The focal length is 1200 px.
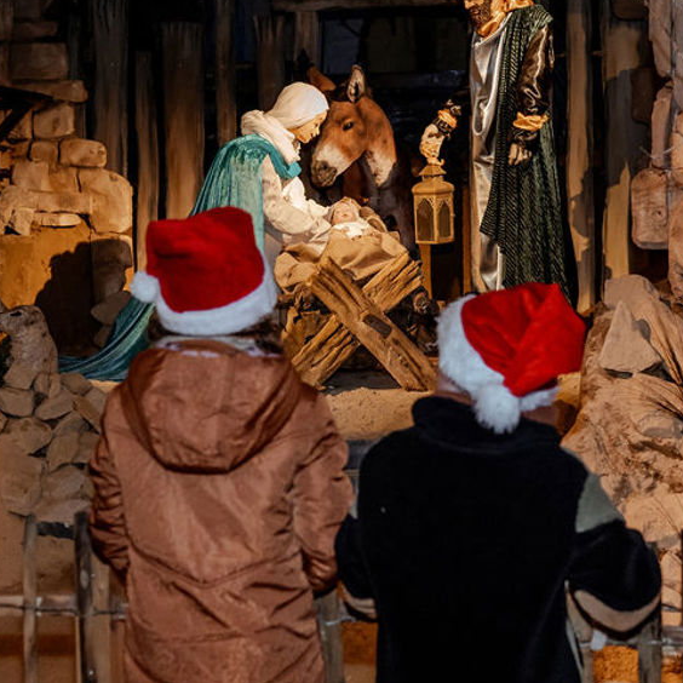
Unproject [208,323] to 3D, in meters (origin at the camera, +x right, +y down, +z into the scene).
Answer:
(-0.29, -0.04, 2.63)

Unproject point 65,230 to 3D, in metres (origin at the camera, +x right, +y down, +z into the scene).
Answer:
(-1.96, -0.79, 8.55)

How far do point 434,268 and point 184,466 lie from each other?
24.1 ft

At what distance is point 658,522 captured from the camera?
15.8 feet

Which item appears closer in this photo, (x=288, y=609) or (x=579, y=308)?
(x=288, y=609)

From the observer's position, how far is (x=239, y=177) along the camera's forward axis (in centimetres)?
673

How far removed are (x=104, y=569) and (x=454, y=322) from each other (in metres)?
1.17

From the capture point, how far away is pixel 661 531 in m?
4.80

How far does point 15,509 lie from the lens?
589 centimetres

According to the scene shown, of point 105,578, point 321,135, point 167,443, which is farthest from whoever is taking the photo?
point 321,135

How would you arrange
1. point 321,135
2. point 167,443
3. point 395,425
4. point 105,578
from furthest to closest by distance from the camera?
point 321,135 → point 395,425 → point 105,578 → point 167,443

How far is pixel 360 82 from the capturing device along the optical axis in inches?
311

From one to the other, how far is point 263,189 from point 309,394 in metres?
4.28

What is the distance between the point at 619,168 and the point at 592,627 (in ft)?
19.6

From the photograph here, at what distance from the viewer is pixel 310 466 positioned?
263 cm

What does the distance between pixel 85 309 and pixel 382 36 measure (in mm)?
4275

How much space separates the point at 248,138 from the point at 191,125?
2425mm

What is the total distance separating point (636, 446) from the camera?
506 cm

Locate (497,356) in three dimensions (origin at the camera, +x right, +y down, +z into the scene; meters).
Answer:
(0.32, 0.03, 2.44)

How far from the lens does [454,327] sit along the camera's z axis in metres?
2.54

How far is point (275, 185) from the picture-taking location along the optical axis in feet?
22.5

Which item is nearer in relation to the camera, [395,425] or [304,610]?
[304,610]

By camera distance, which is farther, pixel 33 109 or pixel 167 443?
pixel 33 109
